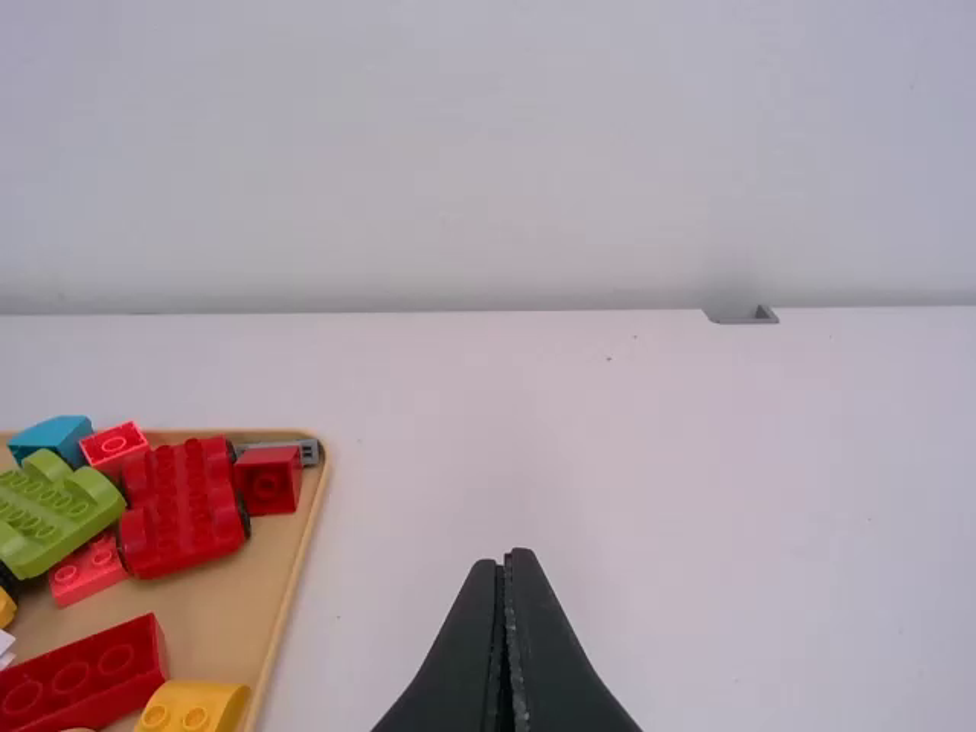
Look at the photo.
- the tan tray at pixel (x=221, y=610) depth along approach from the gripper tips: 143 millimeters.
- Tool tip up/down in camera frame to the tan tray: Down.
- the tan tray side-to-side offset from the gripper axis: Left by 140 millimeters.
